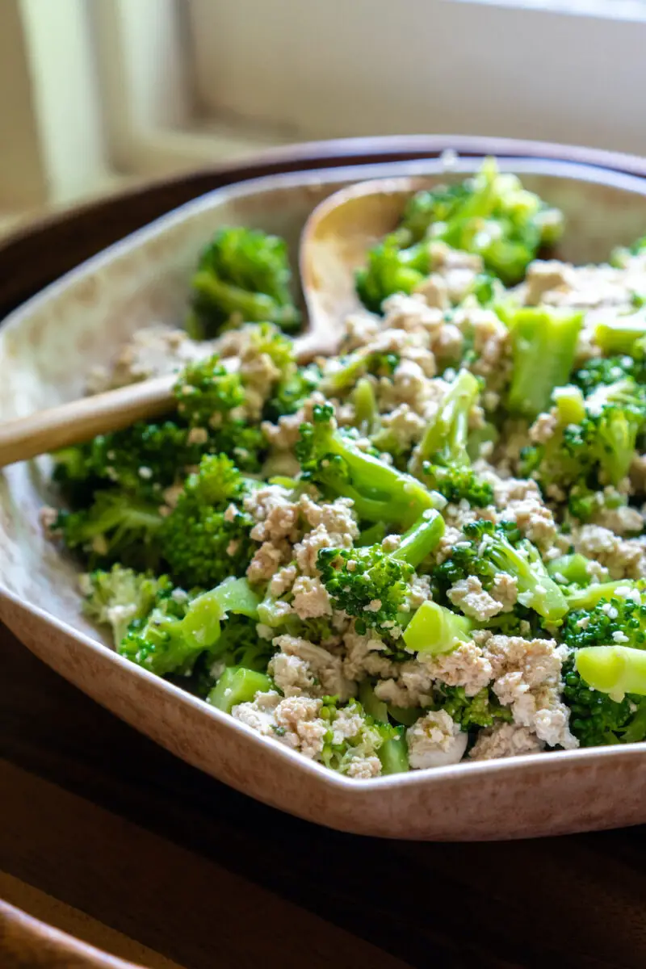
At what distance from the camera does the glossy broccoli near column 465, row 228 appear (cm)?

52.2 centimeters or so.

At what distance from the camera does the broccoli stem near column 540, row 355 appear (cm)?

45.1 centimeters or so.

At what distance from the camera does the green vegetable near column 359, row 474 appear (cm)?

41.7 centimeters or so.

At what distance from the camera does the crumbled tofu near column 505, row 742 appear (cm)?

37.7 centimeters or so.

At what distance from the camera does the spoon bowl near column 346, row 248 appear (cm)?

53.9 centimeters or so.

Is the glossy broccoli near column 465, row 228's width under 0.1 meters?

yes

